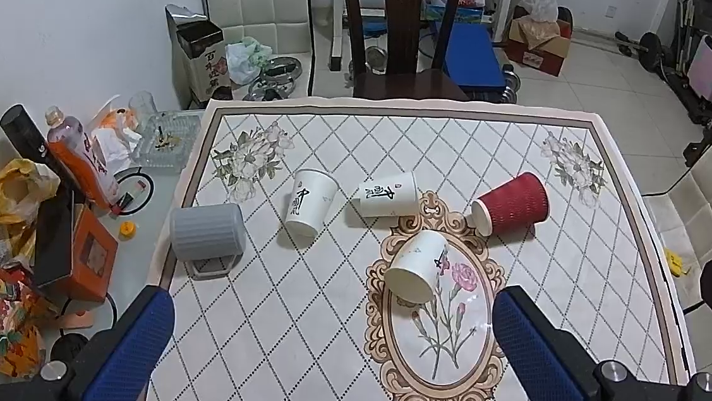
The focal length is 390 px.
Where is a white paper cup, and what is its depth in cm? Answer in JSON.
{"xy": [416, 267], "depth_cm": 49.3}
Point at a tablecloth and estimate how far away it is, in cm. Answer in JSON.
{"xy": [302, 315], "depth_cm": 52.7}
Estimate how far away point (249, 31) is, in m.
1.43
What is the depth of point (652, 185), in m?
1.51
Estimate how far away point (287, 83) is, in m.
1.35
